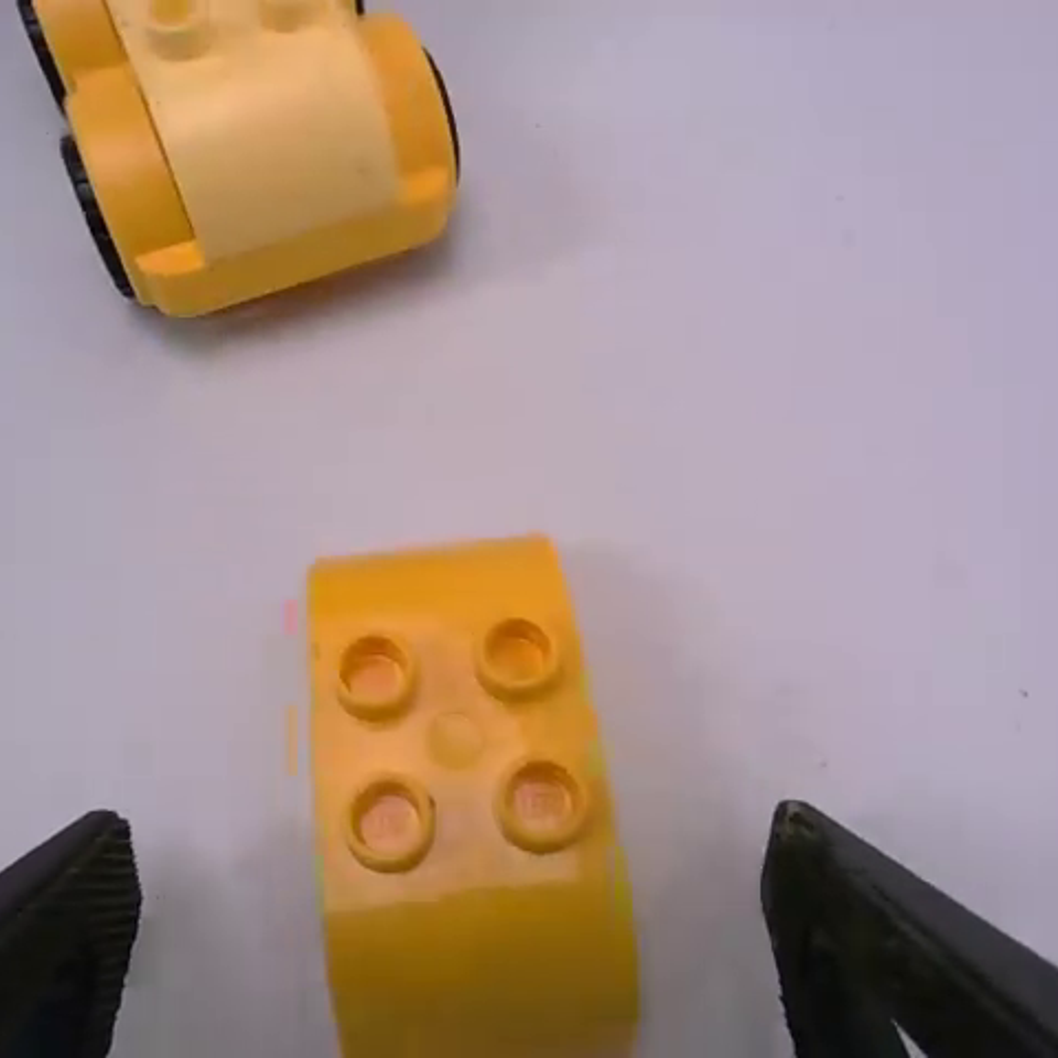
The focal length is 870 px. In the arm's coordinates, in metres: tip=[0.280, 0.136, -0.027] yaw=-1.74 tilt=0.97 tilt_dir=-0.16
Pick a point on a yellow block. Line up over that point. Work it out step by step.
Yellow block: at (474, 887)
Going straight down, the gripper lands at: (447, 856)
Error right in the picture ≈ 0.003 m
Error up in the picture ≈ -0.005 m
Picture right, in the arm's axes = (cos(yaw), sin(yaw)) = (cos(-1.74), sin(-1.74)) = (-0.168, -0.986)
Picture up, in the arm's axes = (-sin(yaw), cos(yaw)) = (0.986, -0.168)
Move = error right × picture right + error up × picture up = 0.003 × (-0.168, -0.986) + (-0.005) × (0.986, -0.168) = (-0.005, -0.002) m
New position = tip + move = (0.280, 0.136) + (-0.005, -0.002) = (0.275, 0.134) m
Length of the move = √((-0.005)² + (-0.002)²) = 0.005 m
Lined up before the move (within 0.02 m)? 0.005 < 0.02, so yes
